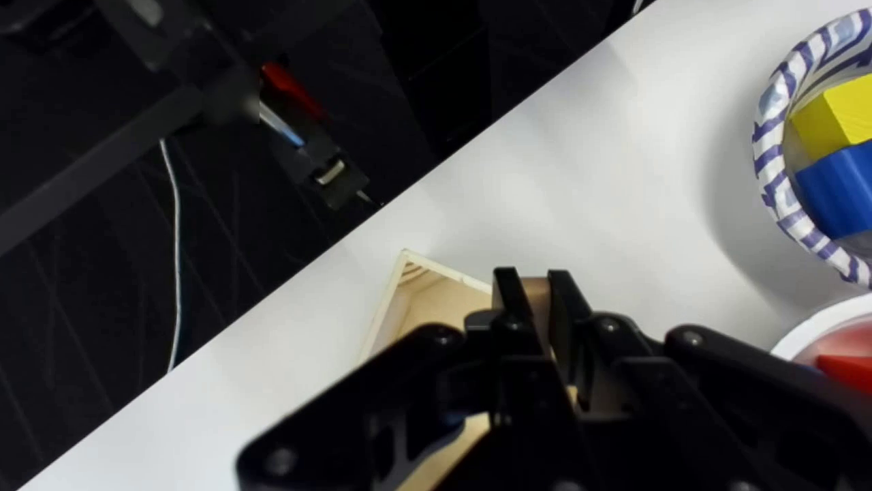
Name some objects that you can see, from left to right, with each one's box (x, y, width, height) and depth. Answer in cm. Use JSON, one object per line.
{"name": "wooden box", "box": [360, 250, 131, 241], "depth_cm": 28.3}
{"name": "blue striped bowl", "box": [752, 9, 120, 279], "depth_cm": 25.5}
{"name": "white bowl", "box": [770, 293, 102, 72], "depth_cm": 21.3}
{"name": "yellow block", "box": [791, 75, 81, 87], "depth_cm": 24.3}
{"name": "blue block", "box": [796, 140, 76, 99], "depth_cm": 24.5}

